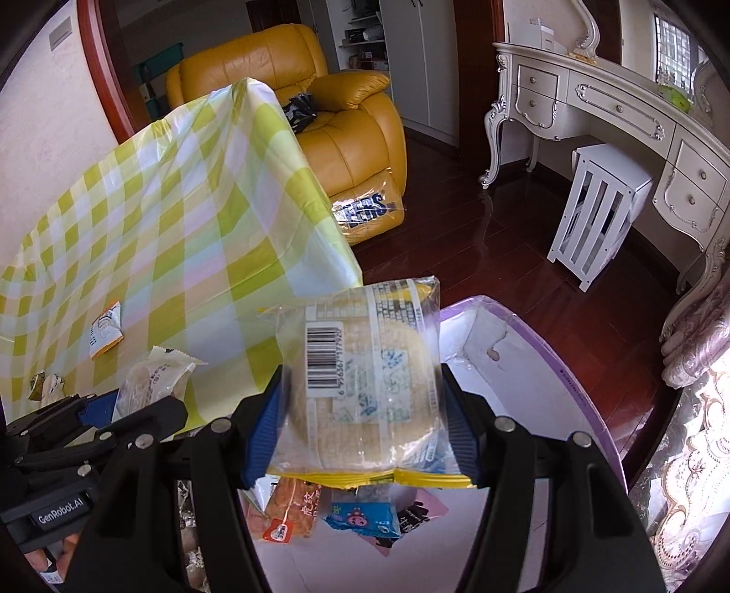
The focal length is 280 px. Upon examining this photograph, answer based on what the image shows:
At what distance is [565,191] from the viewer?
4.001ft

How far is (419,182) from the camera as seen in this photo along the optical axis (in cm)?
142.2

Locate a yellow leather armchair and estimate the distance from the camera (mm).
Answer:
(320, 118), 1003 mm

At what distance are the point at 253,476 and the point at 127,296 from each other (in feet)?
1.208

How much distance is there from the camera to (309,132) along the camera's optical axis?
87.3 centimetres

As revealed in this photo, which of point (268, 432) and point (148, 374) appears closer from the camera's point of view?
point (268, 432)

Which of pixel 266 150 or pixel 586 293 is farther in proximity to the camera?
pixel 586 293

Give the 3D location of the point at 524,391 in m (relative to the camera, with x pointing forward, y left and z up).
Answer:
(0.239, -0.161, -0.091)

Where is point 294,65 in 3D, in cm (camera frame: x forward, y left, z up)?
(100.8, 34.7, 118.1)

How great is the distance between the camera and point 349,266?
0.217 meters

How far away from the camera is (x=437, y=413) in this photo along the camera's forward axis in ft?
0.305

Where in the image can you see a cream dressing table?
(639,122)

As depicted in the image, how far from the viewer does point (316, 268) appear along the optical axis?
0.230 metres

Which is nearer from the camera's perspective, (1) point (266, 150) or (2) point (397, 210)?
(1) point (266, 150)

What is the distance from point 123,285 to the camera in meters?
0.300

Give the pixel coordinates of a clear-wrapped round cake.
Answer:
(361, 378)

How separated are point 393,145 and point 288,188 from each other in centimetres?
86.2

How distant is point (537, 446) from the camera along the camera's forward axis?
0.066m

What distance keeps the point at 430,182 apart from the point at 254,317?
143.4 cm

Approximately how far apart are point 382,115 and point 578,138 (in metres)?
1.063
